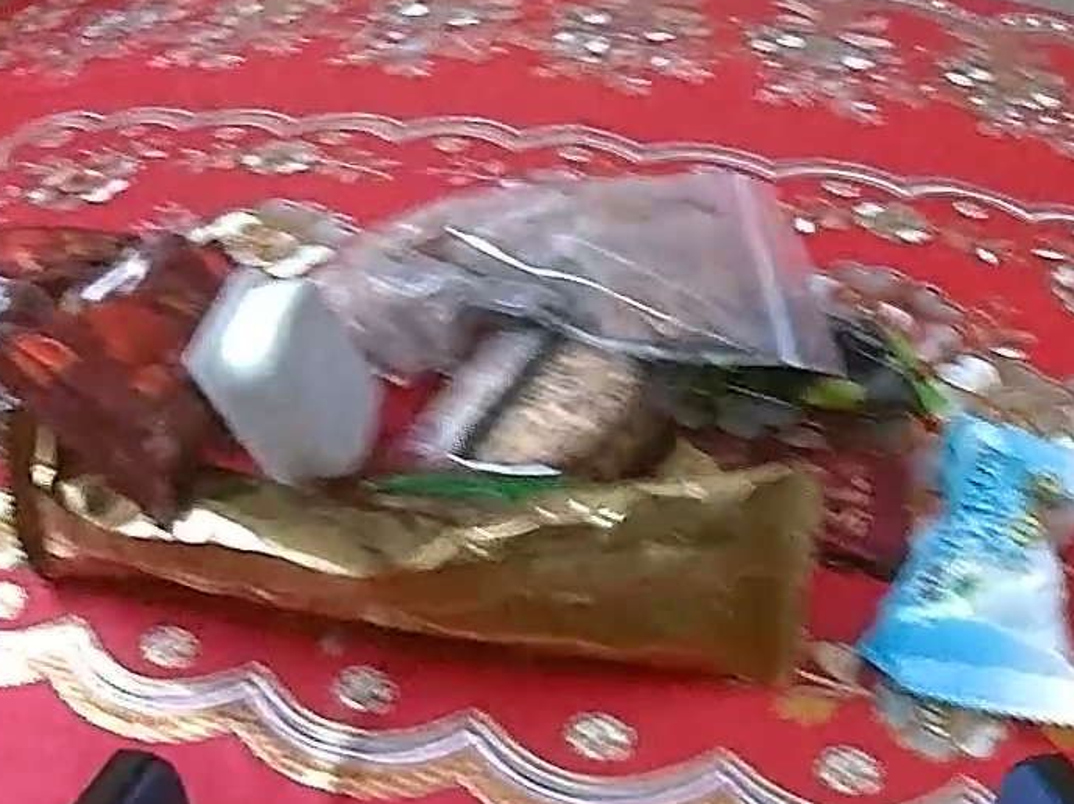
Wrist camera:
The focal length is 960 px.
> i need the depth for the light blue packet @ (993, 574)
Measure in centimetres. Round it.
Maybe 19 centimetres.
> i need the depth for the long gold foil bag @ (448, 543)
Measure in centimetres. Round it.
Maybe 18 centimetres.
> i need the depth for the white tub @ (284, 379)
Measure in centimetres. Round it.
Maybe 20 centimetres.
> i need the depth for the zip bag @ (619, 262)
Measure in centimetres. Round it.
Maybe 23 centimetres.
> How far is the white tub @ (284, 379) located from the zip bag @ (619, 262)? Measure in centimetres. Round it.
Estimated: 8 centimetres.
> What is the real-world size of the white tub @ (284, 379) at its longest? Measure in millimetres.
I make the white tub @ (284, 379) about 52 millimetres.
